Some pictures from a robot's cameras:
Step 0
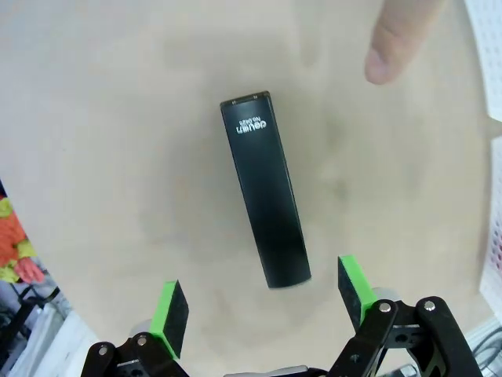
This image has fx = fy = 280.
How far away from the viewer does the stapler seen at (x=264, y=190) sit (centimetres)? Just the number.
15.4

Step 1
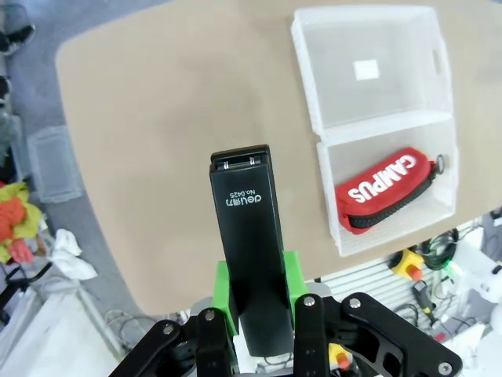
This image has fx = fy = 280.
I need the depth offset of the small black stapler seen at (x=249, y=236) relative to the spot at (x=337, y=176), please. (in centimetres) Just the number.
-40.1

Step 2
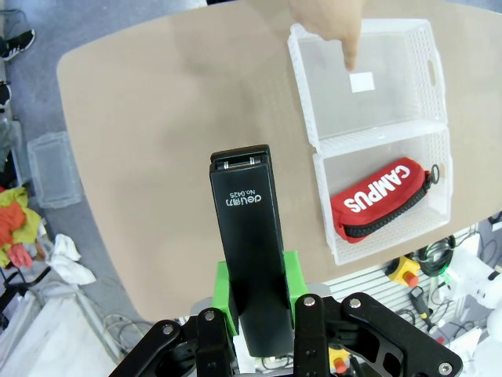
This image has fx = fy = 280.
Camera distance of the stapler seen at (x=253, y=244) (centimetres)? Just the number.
12.6

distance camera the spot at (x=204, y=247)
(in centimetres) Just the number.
54.8

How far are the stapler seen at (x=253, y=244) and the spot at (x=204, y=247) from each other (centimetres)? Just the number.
44.0

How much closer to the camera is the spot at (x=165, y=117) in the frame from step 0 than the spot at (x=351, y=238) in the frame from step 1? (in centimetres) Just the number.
35.2

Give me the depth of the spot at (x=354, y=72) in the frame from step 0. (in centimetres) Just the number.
17.3

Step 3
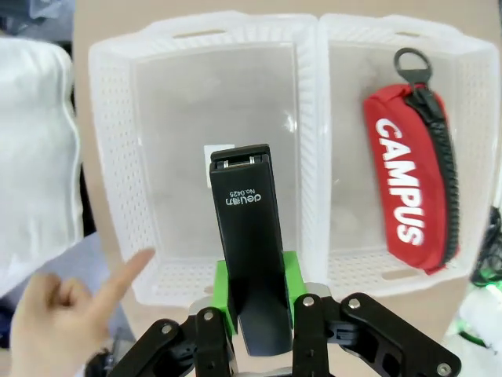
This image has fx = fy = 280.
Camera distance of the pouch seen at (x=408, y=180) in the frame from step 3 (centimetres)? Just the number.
27.6

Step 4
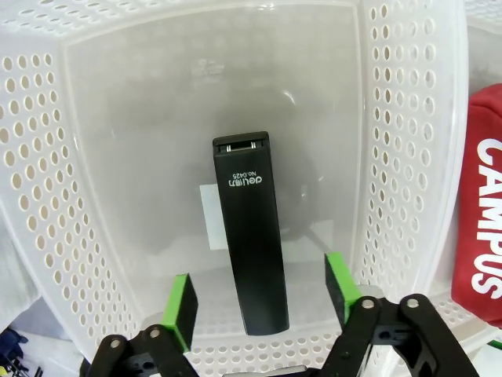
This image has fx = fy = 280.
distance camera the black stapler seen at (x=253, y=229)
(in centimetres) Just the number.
14.3

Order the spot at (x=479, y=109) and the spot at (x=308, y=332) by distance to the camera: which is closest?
spot at (x=479, y=109)

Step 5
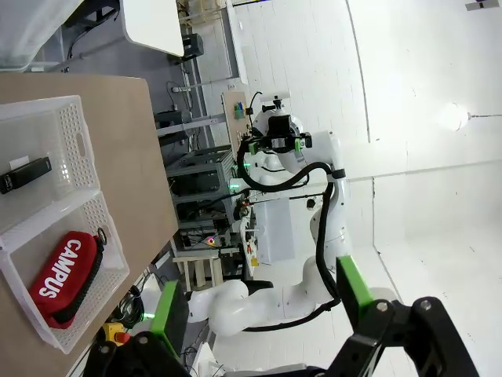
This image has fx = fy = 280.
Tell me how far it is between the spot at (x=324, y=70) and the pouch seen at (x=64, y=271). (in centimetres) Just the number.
424.7

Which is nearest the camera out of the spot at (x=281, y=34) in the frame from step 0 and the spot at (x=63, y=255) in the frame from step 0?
spot at (x=281, y=34) in the frame from step 0

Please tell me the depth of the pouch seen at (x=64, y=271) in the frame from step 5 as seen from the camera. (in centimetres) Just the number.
44.6

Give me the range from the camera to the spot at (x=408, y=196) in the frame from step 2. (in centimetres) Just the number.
45.9

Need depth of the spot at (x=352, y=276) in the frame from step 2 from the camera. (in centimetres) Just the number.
77.3

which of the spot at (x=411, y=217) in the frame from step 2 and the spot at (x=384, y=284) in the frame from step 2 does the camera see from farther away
spot at (x=384, y=284) in the frame from step 2

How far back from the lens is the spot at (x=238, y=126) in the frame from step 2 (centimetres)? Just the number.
48.9

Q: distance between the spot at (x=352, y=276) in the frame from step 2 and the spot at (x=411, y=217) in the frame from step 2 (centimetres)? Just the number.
28.7

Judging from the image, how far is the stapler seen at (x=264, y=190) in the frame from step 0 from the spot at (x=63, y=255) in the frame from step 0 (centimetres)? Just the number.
19.9

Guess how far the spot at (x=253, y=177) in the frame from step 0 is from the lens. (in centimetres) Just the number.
15.3

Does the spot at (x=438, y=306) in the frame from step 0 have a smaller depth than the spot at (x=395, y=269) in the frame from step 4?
Yes.

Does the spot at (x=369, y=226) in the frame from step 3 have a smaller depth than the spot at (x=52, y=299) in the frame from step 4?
No.

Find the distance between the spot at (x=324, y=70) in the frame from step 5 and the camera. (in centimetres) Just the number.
390.8

